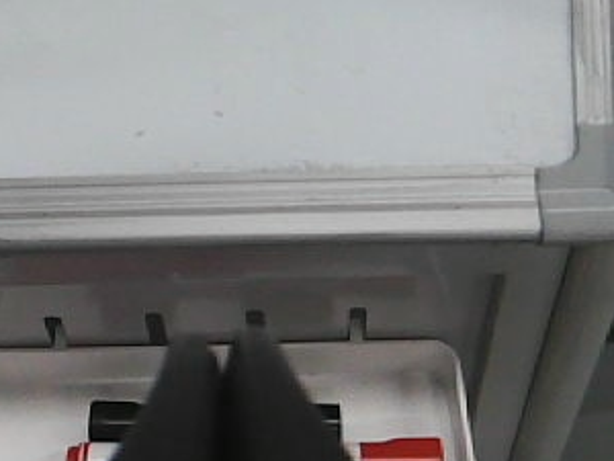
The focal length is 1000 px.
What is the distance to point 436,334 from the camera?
16.39 inches

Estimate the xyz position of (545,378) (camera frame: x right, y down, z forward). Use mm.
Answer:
(96, 59, 424)

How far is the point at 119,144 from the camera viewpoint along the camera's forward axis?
275mm

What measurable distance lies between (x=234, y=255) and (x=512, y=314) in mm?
110

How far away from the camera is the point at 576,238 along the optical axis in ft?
0.908

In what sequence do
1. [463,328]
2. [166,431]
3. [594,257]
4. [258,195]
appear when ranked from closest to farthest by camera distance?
[166,431], [258,195], [594,257], [463,328]

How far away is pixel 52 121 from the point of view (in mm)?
274

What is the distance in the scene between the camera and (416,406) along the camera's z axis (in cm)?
41.6

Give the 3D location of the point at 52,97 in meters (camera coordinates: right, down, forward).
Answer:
(-0.071, -0.037, 0.274)

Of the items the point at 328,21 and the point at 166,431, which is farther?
the point at 328,21

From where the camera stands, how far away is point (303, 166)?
275 mm

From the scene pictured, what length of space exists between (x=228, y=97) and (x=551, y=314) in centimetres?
17.4

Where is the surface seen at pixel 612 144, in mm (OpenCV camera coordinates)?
(81, -23, 274)

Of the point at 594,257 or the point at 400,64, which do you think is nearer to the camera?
the point at 400,64

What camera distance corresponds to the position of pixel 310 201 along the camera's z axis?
0.274 meters

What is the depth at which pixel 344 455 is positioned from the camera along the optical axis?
89mm

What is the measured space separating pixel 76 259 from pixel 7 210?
28 millimetres

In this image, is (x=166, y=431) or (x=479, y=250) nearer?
(x=166, y=431)

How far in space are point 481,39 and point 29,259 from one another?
0.156 meters

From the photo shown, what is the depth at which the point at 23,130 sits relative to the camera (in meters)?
0.274

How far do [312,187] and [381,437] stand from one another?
0.165m

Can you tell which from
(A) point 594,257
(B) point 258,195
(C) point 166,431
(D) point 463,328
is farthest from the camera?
(D) point 463,328

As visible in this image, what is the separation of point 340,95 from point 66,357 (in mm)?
207
